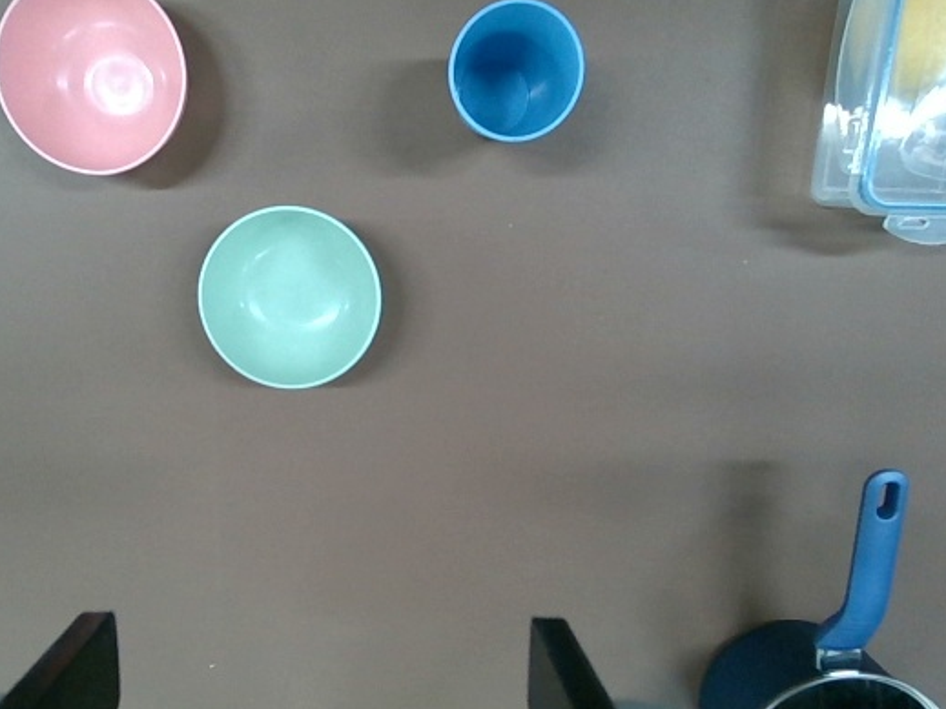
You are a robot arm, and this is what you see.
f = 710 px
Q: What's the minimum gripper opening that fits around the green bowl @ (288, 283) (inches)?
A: About 5.3 in across.
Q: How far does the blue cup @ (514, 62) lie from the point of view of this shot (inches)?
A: Estimated at 20.3 in.
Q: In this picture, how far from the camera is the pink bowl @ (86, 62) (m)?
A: Somewhere near 0.524 m.
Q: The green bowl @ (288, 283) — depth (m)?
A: It's roughly 0.567 m from the lens.
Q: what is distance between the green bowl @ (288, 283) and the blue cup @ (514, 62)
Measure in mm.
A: 237 mm or so.
